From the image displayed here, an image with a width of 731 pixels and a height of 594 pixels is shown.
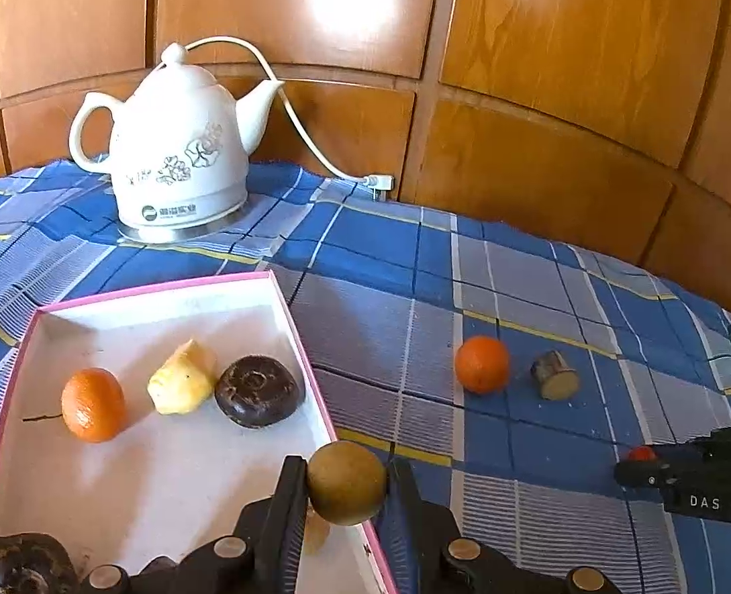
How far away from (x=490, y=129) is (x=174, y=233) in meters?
0.398

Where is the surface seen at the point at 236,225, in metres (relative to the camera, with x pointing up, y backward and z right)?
(0.078, -0.418, -0.134)

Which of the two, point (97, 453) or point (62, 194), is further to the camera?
point (62, 194)

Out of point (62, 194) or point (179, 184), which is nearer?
point (179, 184)

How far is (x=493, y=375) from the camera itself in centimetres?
26.2

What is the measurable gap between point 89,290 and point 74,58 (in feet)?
1.533

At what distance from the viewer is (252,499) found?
0.602 feet

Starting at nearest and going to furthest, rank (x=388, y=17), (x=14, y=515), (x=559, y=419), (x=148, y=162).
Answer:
(x=14, y=515)
(x=559, y=419)
(x=148, y=162)
(x=388, y=17)

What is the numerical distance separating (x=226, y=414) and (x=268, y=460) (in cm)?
3.5

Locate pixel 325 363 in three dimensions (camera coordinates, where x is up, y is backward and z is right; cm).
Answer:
(-4.5, -27.5, -2.7)

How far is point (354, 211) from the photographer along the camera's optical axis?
0.475m

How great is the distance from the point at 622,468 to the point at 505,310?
0.182 m

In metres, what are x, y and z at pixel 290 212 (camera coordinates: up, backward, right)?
(0.098, -0.463, -0.085)

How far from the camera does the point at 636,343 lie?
37.1cm

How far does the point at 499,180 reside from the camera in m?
0.527

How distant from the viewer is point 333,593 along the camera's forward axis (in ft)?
0.494

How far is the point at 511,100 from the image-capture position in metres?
0.460

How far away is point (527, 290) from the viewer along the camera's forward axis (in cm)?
40.8

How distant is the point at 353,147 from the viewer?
0.529 meters

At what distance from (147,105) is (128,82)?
26.3cm

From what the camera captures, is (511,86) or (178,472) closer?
(178,472)

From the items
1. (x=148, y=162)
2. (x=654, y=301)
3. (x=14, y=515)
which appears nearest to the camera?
(x=14, y=515)

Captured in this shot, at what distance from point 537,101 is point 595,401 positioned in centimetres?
37.4
